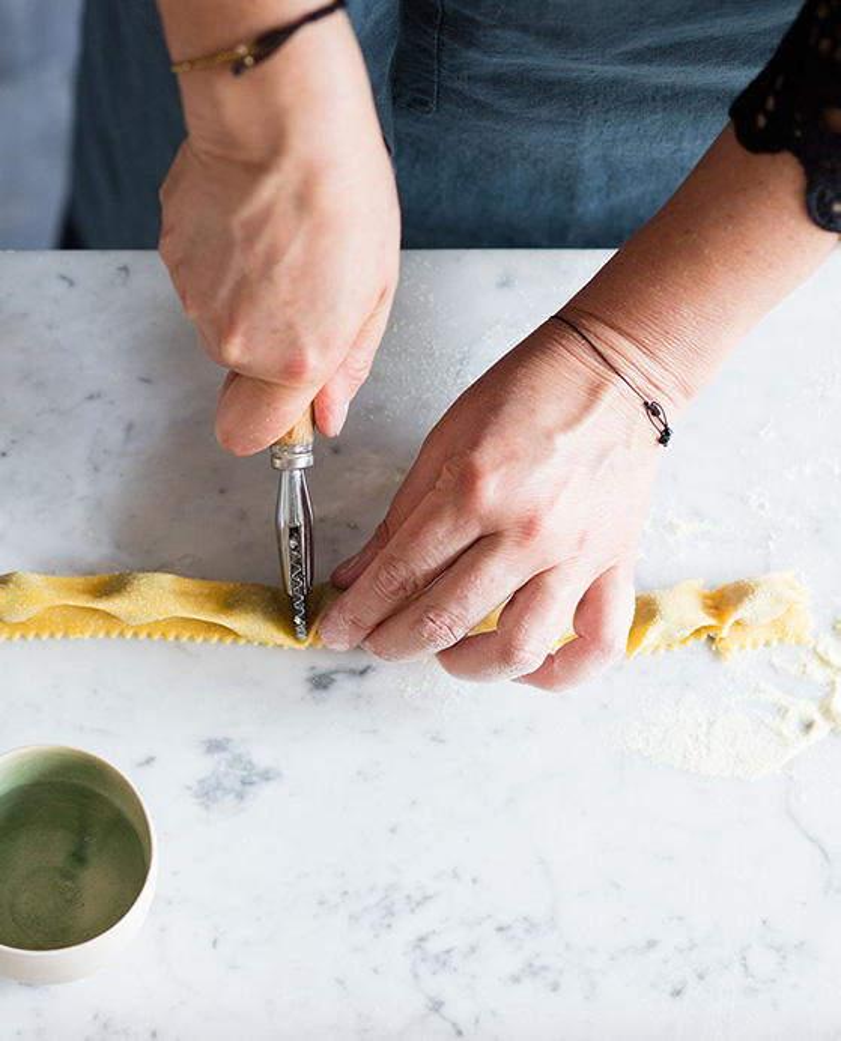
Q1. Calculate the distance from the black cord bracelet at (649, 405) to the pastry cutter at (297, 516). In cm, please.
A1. about 13.6 cm

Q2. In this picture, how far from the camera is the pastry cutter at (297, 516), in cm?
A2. about 54.9 cm

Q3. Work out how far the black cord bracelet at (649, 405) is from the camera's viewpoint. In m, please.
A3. about 0.563 m

